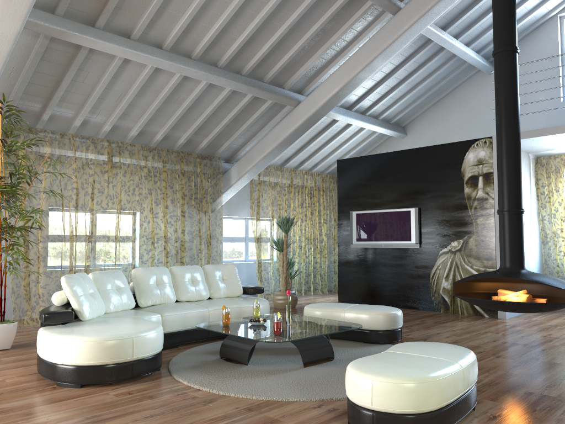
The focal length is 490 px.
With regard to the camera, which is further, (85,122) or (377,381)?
(85,122)

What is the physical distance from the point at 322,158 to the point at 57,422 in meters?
7.95

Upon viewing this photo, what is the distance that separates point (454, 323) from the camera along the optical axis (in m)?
6.45

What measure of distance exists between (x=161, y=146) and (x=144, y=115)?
929mm

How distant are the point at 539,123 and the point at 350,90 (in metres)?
3.48

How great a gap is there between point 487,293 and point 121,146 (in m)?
9.34

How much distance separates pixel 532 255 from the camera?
305 inches

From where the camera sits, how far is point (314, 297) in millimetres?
9692

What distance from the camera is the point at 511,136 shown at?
4834 millimetres

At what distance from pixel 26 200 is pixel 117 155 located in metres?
2.28

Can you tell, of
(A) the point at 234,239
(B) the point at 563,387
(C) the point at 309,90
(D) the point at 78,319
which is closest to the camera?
(B) the point at 563,387

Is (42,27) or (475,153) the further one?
(475,153)

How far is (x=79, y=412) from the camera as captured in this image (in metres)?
3.08

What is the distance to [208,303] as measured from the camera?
546 centimetres

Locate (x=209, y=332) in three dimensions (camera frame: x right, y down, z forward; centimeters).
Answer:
(-79, 129, 526)

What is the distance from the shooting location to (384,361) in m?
2.86

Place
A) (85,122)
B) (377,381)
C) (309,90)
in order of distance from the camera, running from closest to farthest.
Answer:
1. (377,381)
2. (85,122)
3. (309,90)

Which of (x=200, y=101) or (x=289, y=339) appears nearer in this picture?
(x=289, y=339)

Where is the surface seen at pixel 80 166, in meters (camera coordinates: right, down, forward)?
(-4.54, -1.02, 10.99)

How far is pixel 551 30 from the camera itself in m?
8.15

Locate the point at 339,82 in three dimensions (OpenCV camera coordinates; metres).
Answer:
(0.82, -1.87, 7.07)

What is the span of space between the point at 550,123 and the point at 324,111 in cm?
385

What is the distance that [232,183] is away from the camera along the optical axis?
8651 millimetres
